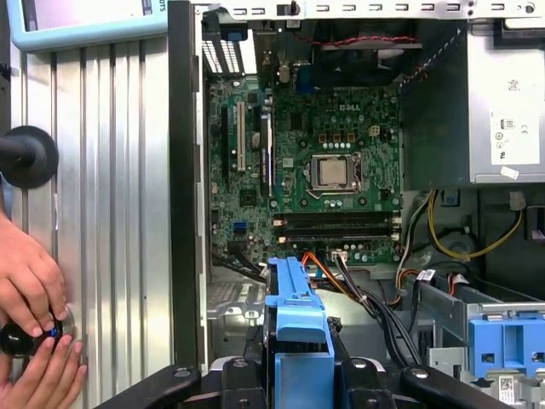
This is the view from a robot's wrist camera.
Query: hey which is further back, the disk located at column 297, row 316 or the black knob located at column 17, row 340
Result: black knob
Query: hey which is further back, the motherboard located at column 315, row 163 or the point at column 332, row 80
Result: motherboard located at column 315, row 163
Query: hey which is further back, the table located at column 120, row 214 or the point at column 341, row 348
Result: table located at column 120, row 214
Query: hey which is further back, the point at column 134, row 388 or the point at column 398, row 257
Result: point at column 398, row 257
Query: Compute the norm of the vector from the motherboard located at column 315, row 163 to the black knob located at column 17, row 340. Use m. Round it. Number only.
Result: 0.42
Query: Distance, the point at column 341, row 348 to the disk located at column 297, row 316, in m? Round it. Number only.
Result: 0.02
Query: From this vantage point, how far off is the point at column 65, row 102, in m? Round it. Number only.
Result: 0.45
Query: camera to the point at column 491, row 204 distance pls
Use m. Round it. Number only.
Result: 0.42
